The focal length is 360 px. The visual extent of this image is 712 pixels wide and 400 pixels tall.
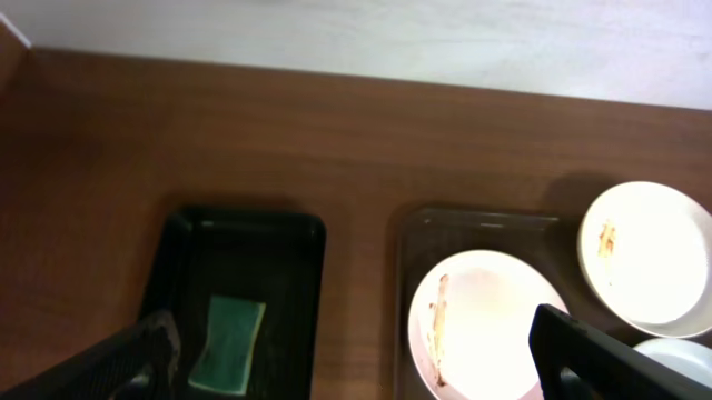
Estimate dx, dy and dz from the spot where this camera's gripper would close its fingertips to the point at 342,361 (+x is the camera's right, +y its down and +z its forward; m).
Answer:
(-0.015, 0.145, 0.305)

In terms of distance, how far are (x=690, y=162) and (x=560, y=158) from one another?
19.6 centimetres

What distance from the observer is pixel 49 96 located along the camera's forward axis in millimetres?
527

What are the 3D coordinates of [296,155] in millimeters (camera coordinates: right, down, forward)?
(-84, -64, 503)

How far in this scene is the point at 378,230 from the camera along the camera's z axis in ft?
1.519

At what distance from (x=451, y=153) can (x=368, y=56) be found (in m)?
0.188

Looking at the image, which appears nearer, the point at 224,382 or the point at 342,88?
the point at 224,382

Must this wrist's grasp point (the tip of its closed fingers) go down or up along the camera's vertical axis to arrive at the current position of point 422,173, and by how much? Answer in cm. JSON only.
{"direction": "up", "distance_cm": 7.1}

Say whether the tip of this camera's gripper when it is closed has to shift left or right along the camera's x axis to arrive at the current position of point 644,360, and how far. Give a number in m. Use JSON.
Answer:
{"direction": "right", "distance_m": 0.054}

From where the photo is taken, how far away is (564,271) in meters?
0.450

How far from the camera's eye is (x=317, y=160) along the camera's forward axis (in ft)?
1.644

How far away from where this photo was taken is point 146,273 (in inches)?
16.91

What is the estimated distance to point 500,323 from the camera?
421mm

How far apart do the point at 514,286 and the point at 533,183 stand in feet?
0.499

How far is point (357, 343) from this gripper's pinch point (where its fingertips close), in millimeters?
338

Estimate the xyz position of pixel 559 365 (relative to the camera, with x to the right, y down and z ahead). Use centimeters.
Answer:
(4.7, 3.9, 8.4)

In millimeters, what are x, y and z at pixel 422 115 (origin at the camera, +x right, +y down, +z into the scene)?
(97, -128, 539)

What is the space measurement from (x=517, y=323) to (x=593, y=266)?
0.389 feet

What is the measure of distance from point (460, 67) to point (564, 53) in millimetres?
140

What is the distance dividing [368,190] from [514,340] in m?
0.252

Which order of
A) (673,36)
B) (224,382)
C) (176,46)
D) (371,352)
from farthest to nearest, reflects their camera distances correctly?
1. (176,46)
2. (673,36)
3. (371,352)
4. (224,382)

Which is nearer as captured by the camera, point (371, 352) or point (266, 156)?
point (371, 352)

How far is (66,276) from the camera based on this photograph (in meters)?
0.424

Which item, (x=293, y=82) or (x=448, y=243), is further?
(x=293, y=82)

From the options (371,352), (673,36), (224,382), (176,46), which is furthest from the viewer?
(176,46)

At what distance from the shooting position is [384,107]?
0.542 meters

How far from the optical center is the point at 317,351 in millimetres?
403
